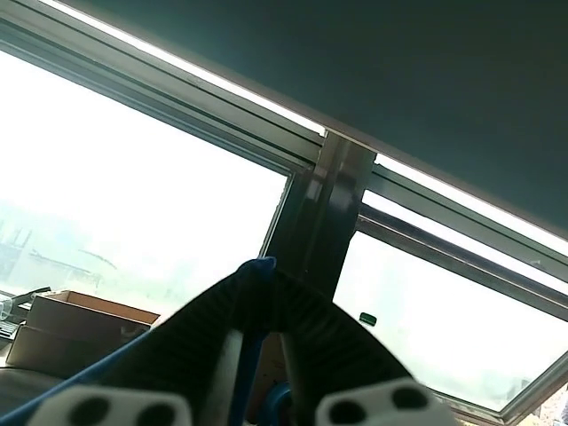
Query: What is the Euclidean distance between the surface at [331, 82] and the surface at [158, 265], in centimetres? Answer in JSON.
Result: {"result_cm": 56.6}
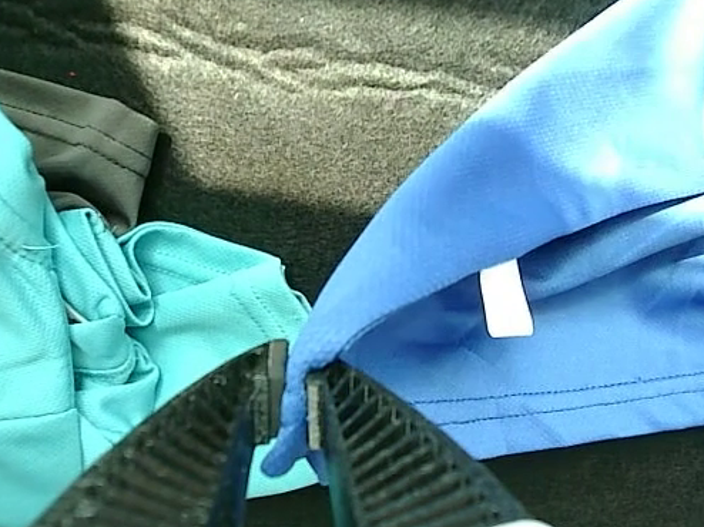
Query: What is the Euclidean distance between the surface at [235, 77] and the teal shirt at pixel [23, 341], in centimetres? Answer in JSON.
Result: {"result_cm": 10.5}
